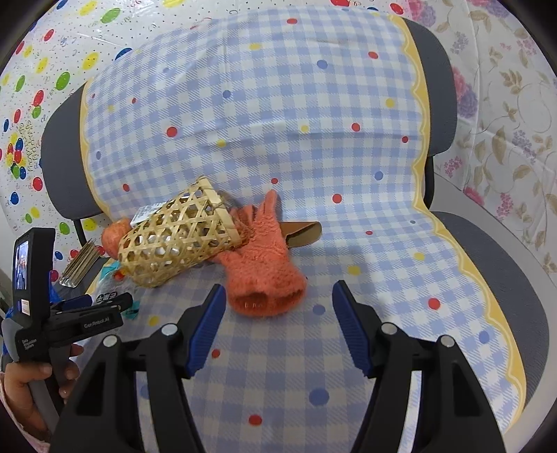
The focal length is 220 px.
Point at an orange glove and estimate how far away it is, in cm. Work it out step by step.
Location: (265, 257)
Edge pixels: (224, 270), (287, 248)
Size in the image = √((287 − 224)² + (270 − 248)²) = 67 px
Physical size ≈ 7.0 cm
Distance = focal length × physical size / size in the image = 220 × 7.0 / 67 = 23.0 cm
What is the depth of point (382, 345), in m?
0.07
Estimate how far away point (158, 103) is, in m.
0.22
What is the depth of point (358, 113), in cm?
24.1
